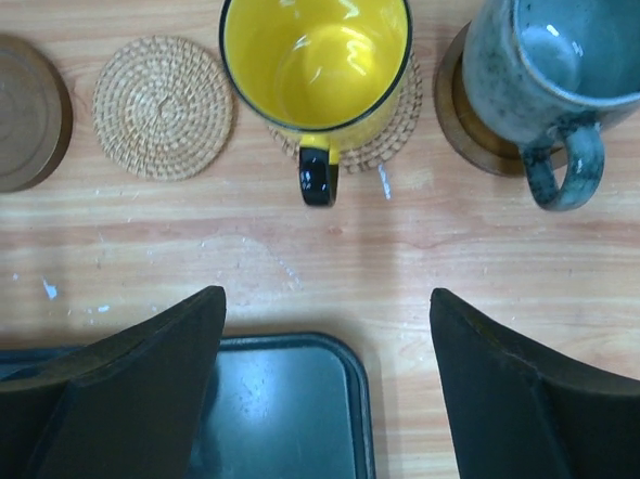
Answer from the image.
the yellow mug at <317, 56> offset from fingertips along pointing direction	18.6 cm
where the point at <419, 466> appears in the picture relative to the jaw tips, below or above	Below
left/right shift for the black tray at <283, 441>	Left by 3.6 cm
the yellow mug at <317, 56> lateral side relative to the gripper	Left
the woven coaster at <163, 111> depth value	28.3 cm
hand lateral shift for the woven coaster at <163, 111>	Left by 11.6 cm
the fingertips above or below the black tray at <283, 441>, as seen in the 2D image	Above
